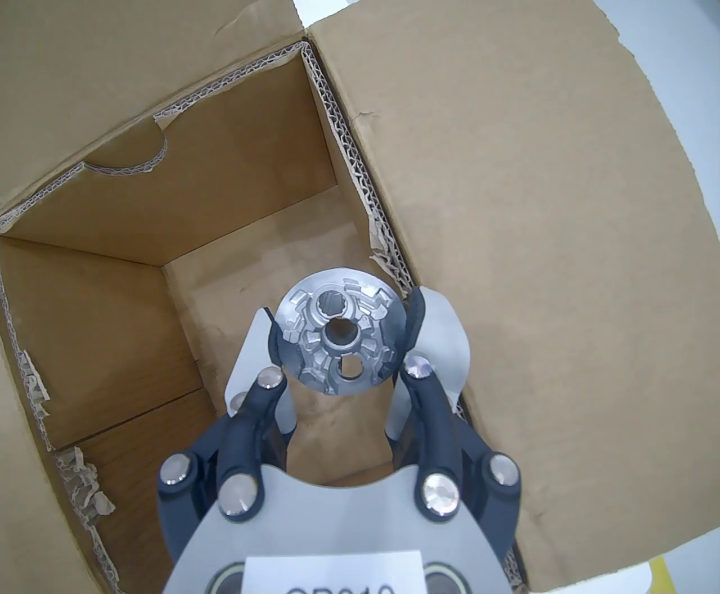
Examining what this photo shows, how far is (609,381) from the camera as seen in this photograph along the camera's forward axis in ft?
0.364

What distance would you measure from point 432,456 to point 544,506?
0.333 ft

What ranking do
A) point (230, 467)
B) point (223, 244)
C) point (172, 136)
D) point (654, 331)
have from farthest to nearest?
point (223, 244) > point (172, 136) > point (654, 331) > point (230, 467)

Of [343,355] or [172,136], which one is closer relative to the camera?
[343,355]

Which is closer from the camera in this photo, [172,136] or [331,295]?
[331,295]

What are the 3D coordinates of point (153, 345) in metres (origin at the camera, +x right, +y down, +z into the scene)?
(-0.199, 0.052, 0.262)

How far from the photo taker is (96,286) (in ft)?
0.756

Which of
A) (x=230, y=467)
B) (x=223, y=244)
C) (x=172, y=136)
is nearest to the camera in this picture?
(x=230, y=467)

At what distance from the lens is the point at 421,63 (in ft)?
0.392

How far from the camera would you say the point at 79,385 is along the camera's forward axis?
0.614ft

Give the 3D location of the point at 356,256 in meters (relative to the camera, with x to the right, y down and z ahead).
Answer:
(0.000, -0.036, 0.283)

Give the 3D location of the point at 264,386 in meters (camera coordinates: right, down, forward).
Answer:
(-0.029, 0.029, 0.084)

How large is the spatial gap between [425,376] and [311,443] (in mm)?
250

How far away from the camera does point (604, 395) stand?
4.38 inches

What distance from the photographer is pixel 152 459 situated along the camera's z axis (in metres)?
0.216

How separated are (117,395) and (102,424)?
0.086 ft

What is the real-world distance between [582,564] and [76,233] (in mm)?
389

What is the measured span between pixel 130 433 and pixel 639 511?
32.7 cm

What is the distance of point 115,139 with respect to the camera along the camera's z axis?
0.503 ft

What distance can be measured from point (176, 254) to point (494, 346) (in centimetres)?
31.7

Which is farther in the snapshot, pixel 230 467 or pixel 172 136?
pixel 172 136

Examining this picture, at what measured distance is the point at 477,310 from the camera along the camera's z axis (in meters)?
0.117

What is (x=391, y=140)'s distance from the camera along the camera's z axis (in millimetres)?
121
